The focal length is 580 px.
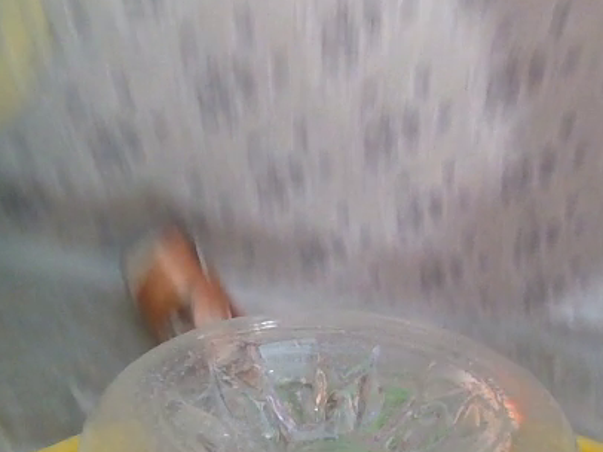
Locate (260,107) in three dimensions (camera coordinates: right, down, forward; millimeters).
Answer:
(-26, -76, 378)

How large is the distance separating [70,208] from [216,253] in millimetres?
116

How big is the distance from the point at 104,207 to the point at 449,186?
0.844 feet

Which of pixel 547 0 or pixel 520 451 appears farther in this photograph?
pixel 547 0

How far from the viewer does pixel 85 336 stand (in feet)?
1.333

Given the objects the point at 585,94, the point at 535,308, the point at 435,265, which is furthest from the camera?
the point at 535,308

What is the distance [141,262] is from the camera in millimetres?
395

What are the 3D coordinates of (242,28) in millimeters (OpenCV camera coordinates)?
(-33, -112, 339)

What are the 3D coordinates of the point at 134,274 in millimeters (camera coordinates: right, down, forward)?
(-113, 33, 398)

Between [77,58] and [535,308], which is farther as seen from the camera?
[535,308]

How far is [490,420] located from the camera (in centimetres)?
8.3

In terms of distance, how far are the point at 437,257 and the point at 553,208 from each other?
10.2 centimetres

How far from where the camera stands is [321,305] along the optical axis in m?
0.504

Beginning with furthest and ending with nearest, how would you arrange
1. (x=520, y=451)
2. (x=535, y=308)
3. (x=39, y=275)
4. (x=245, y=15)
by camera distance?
(x=535, y=308) > (x=39, y=275) > (x=245, y=15) > (x=520, y=451)

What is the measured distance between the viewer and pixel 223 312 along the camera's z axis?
389mm

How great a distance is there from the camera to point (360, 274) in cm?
51.3

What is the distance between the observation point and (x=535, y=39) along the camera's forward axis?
0.351 metres

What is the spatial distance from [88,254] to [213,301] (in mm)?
124

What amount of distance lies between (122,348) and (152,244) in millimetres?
78

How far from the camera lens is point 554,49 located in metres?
0.357

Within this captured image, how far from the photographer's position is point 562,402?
516mm

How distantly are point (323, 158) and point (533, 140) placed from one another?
151 millimetres

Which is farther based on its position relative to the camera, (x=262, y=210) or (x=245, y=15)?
(x=262, y=210)
